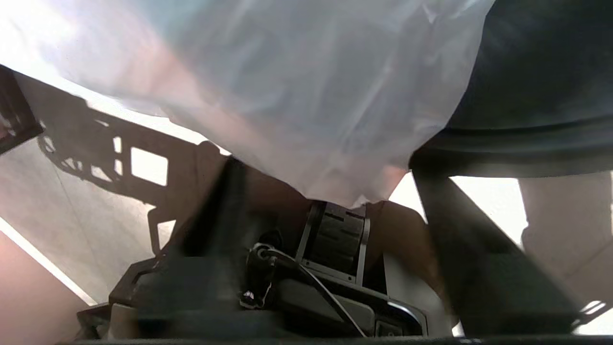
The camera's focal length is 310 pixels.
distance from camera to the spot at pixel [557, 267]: 17 inches
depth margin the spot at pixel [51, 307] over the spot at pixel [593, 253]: 18 inches
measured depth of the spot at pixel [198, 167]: 19 inches
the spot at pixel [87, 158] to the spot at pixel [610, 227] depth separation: 6 inches
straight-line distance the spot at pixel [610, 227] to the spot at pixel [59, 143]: 33 inches
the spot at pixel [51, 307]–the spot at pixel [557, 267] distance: 46 inches
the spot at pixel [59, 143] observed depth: 21 inches
